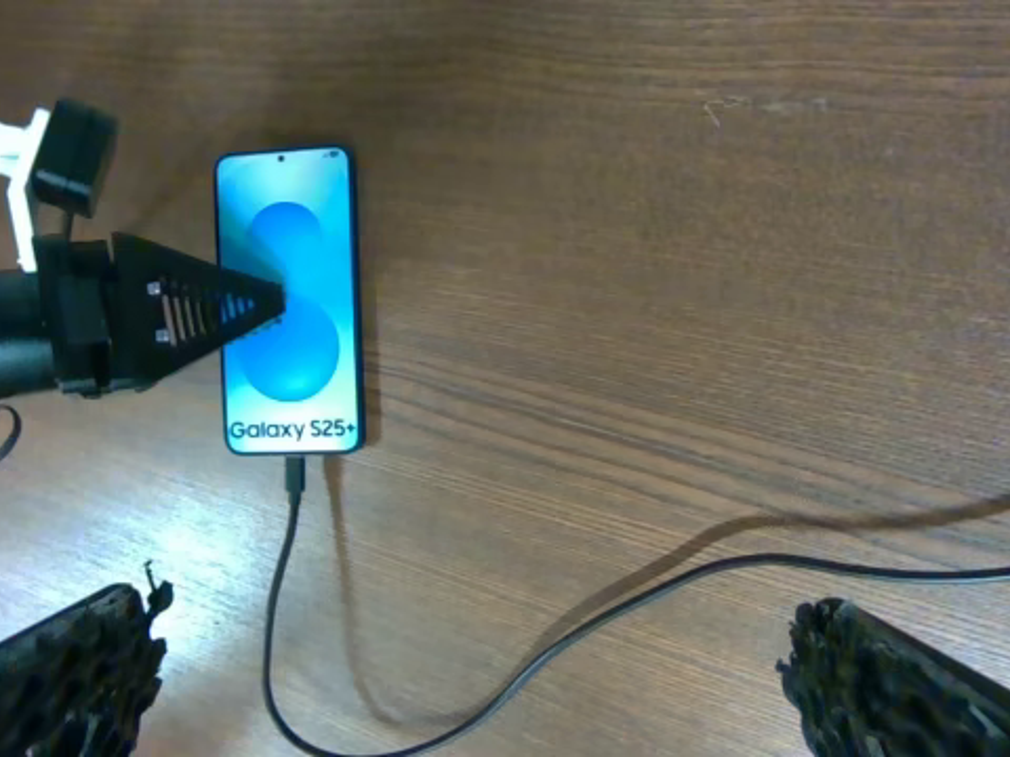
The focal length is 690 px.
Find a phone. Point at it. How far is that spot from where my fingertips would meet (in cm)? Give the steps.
Where the fingertips would meet: pixel (480, 628), depth ≈ 9.5 cm
Phone: pixel (285, 188), depth ≈ 36.0 cm
Forward = object depth - fingertip depth = 36.0 - 9.5 = 26.5 cm
Right of the fingertips ≈ -10.4 cm
Down from the fingertips ≈ -13.5 cm
Distance = √(forward² + right² + down²) = √(26.5² + (-10.4)² + (-13.5)²) = 31.5 cm
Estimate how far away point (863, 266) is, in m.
0.267
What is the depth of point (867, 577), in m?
0.268
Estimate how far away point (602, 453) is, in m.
0.309
